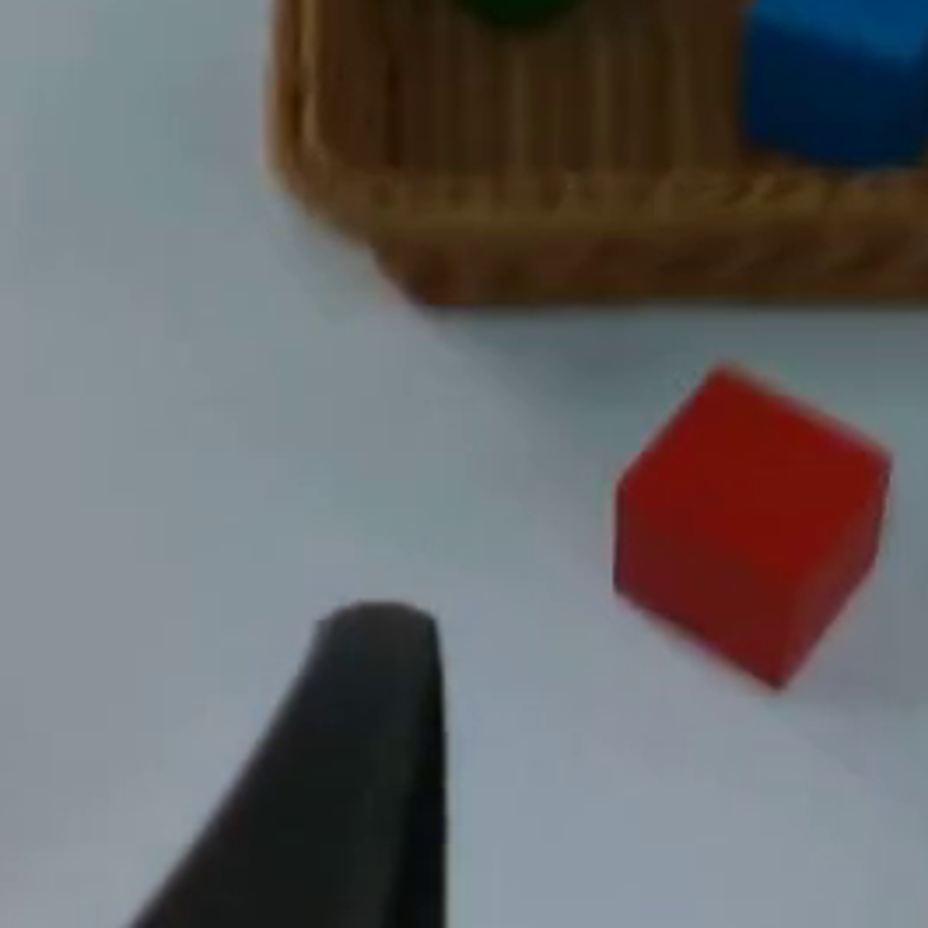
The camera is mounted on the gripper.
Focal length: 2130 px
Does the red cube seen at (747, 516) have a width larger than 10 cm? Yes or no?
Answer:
No.
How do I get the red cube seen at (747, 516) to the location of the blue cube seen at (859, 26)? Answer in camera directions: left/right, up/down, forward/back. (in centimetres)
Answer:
4.2 cm right, 12.0 cm up, 8.6 cm forward.
